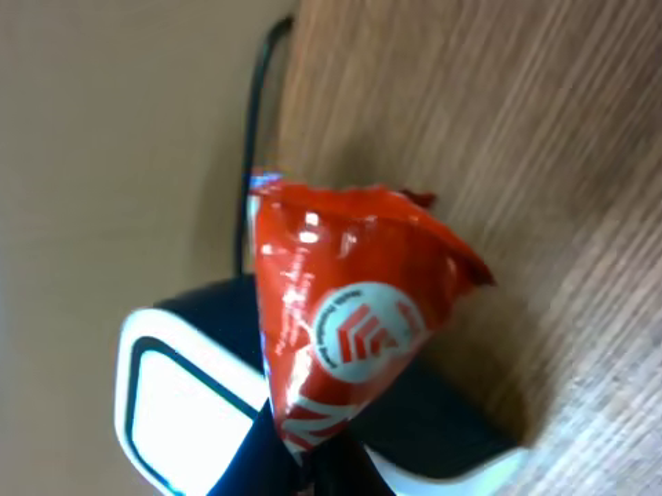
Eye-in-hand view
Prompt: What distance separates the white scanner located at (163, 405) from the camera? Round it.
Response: 0.16 m

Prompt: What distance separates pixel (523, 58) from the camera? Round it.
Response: 0.14 m

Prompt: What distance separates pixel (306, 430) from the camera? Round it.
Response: 0.07 m

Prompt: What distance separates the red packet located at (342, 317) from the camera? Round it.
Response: 0.06 m

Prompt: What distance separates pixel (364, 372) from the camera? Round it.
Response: 0.06 m

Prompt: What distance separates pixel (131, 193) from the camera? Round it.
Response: 0.18 m

